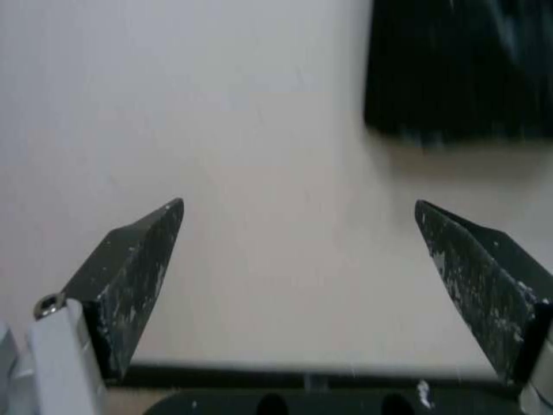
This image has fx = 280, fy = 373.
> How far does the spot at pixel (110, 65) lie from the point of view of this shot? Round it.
about 43 cm
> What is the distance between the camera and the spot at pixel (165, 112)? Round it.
about 44 cm
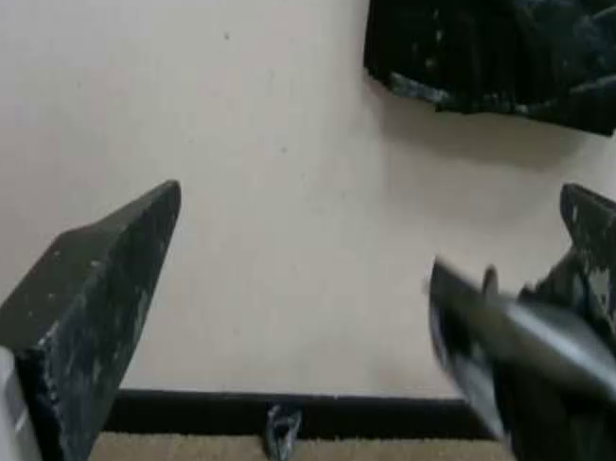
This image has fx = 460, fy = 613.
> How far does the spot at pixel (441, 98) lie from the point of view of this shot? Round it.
about 48 cm
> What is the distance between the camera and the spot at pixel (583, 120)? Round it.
about 48 cm
